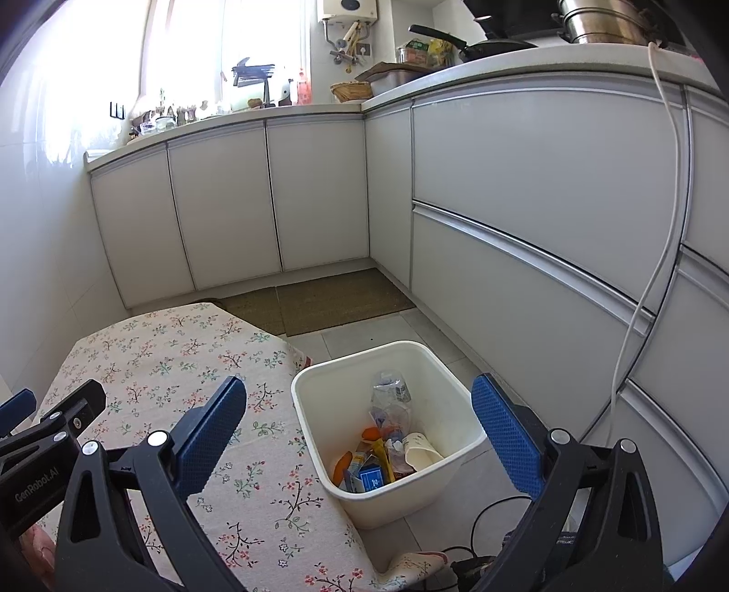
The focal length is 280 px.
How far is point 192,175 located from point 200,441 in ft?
3.712

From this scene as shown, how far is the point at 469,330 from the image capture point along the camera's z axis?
689 mm

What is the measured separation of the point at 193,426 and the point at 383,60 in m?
1.822

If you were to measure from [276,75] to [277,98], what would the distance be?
14.0 centimetres

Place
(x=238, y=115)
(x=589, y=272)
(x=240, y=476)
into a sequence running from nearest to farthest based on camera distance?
(x=240, y=476) → (x=589, y=272) → (x=238, y=115)

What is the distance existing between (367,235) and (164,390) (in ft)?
3.457

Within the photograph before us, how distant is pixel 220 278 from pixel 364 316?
25.31 inches

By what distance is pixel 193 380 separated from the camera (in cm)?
39.7

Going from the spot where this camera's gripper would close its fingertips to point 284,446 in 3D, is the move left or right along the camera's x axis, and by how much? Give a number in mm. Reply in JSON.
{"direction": "left", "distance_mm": 91}

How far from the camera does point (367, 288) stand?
1.211 meters

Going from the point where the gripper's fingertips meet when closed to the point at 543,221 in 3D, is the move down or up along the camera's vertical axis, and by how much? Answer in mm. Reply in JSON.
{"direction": "up", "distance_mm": 177}

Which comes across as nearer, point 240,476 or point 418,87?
point 240,476

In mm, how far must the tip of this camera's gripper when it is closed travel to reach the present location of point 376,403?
375

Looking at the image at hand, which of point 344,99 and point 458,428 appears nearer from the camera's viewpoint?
point 458,428

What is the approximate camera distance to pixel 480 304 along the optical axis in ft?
2.065

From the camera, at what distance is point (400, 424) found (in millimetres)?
488

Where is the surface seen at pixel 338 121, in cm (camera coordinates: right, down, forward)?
(-8.1, -72.9, 96.9)

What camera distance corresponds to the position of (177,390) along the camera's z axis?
374mm

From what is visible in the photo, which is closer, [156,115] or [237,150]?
[237,150]

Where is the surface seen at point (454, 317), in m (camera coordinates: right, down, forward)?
(0.266, 0.044, 0.748)

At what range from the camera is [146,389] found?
36.8 cm

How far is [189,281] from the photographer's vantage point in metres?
1.063

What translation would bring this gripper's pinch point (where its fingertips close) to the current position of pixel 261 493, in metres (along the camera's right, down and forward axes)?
(-0.108, 0.175, 0.113)

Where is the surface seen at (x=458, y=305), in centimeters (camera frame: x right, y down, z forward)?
(26.6, 1.0, 72.2)

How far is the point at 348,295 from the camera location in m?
1.165

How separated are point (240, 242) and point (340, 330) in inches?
21.93

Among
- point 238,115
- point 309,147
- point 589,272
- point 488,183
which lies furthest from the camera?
point 309,147
